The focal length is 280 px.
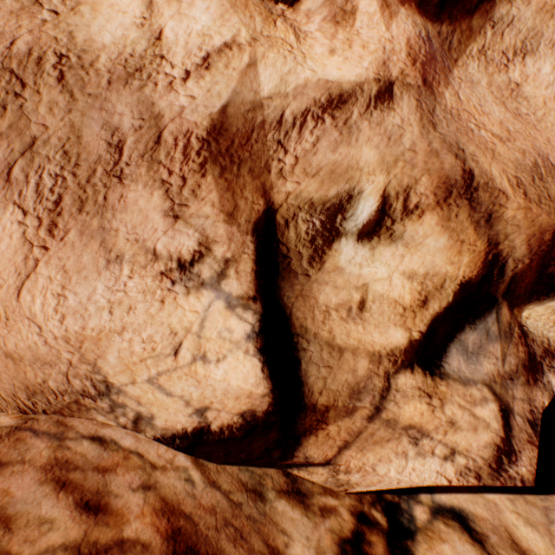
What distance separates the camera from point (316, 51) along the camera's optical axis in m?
2.37

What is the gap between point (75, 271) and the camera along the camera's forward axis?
2.09m

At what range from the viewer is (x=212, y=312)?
2201 millimetres

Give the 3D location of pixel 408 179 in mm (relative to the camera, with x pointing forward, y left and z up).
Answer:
(2398, -1136, 843)

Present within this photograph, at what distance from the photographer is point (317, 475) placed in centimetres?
292

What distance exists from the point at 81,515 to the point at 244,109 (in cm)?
326

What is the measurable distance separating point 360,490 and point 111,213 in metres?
3.54

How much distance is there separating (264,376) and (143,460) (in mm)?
1420

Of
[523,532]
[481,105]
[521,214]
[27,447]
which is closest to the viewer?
[27,447]

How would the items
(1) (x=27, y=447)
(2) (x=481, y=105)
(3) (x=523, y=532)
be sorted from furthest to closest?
(3) (x=523, y=532), (2) (x=481, y=105), (1) (x=27, y=447)

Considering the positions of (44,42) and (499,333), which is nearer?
(44,42)

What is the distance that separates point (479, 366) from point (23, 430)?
13.8 feet

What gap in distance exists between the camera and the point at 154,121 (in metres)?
2.13

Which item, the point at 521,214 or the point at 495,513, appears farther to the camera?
the point at 495,513

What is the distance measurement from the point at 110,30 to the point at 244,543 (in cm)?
412

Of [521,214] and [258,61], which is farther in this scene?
[521,214]

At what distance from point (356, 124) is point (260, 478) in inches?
135

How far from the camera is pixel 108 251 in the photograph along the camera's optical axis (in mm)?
2115

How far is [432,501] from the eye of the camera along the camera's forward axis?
10.5ft

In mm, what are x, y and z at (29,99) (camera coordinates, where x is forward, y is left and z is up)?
(1983, 1776, 1274)

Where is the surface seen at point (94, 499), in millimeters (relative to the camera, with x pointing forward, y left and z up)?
(2066, 1359, -1656)

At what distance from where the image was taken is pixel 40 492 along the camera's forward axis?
1.98 m

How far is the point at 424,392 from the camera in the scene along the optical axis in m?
2.55
